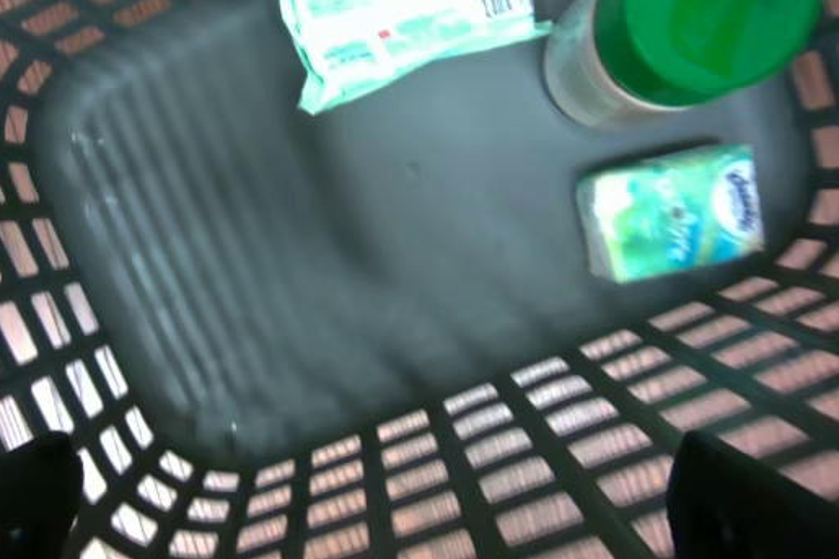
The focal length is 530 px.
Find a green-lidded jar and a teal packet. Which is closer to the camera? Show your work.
Green-lidded jar: pixel (672, 43), depth ≈ 18.5 cm
Teal packet: pixel (672, 206), depth ≈ 24.5 cm
Depths: 18.5 < 24.5
Closer to the camera: green-lidded jar
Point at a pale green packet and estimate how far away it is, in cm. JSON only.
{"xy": [370, 30], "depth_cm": 24.0}
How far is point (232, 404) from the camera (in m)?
0.293
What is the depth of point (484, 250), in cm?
27.7
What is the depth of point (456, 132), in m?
0.271
